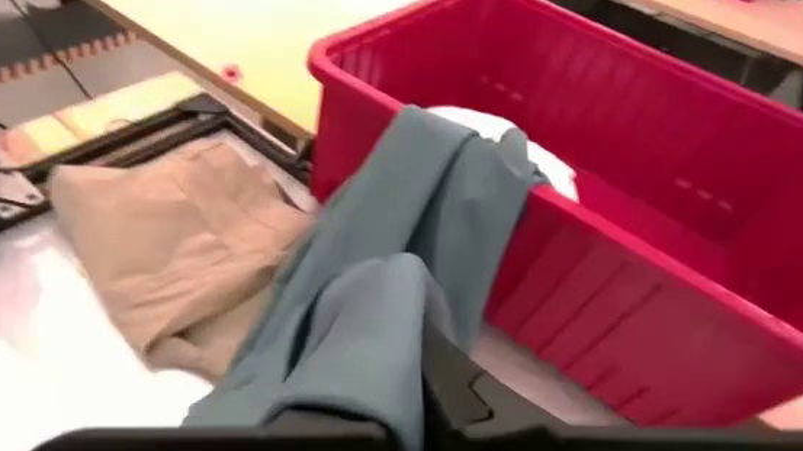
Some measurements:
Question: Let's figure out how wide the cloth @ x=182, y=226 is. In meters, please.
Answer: 0.270 meters

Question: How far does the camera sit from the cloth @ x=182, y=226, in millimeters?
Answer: 546 millimeters

